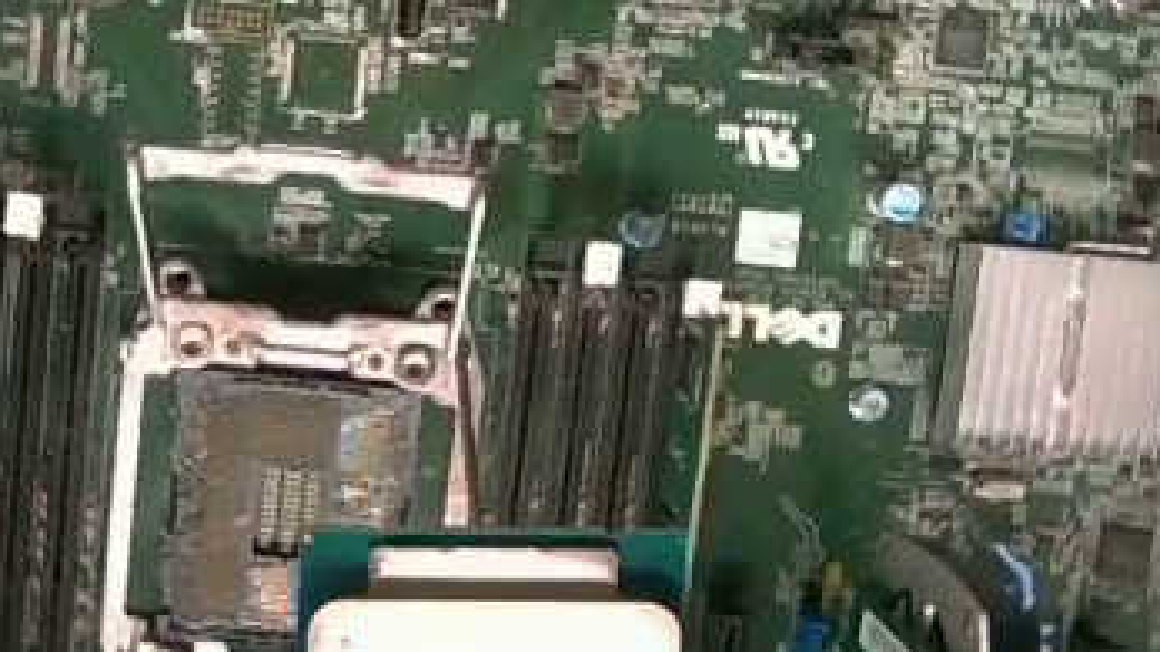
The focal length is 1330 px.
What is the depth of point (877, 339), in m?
0.28
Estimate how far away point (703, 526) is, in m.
0.29
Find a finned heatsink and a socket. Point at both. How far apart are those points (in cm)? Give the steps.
Finned heatsink: pixel (1064, 349), depth ≈ 27.7 cm
Socket: pixel (292, 469), depth ≈ 28.1 cm
Difference in the image plane ≈ 16.5 cm
Depth difference = 28.1 - 27.7 = 0.4 cm
Total distance = sqrt(difference in the image plane^2 + depth difference^2) = sqrt(16.5^2 + 0.4^2) = 16.5 cm
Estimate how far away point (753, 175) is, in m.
0.28
